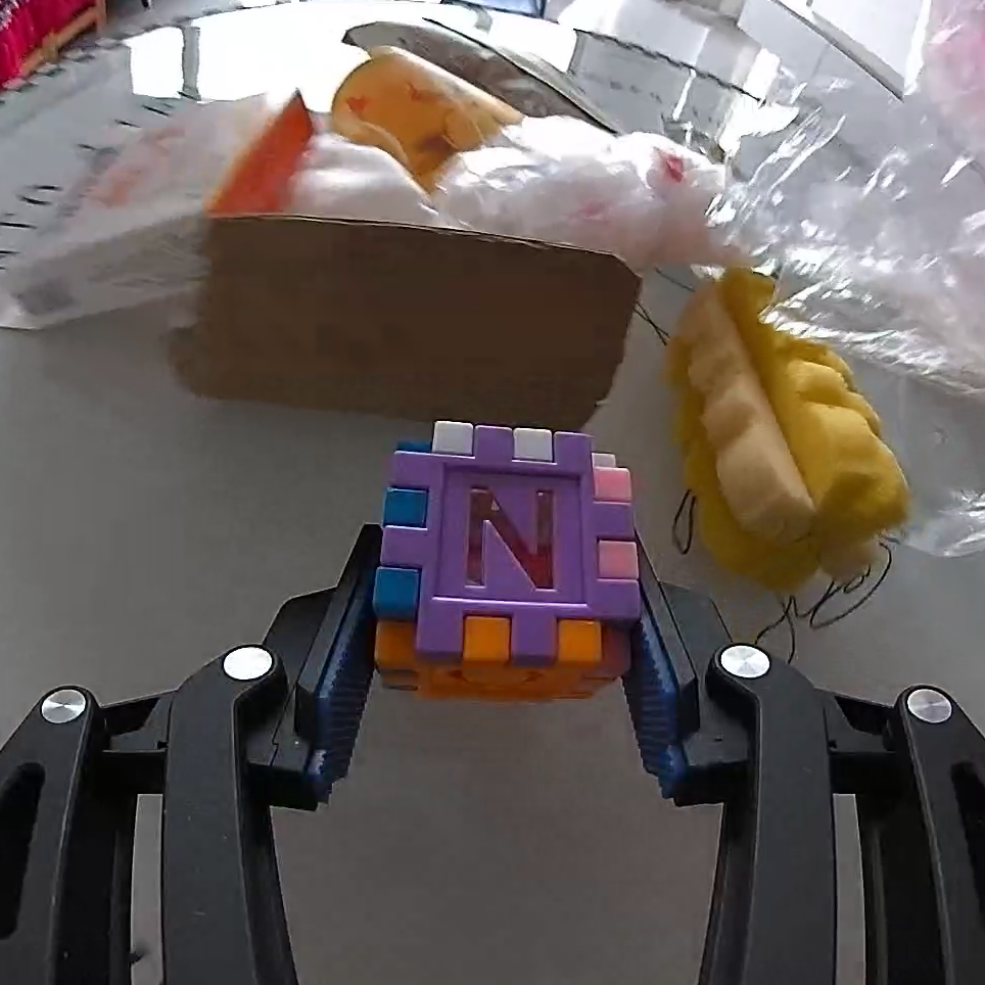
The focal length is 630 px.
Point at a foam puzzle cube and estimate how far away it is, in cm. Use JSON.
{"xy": [504, 589], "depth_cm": 8.9}
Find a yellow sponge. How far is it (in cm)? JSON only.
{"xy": [793, 477], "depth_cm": 14.5}
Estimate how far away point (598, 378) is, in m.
0.164
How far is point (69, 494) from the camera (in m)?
0.132
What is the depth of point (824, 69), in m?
1.504
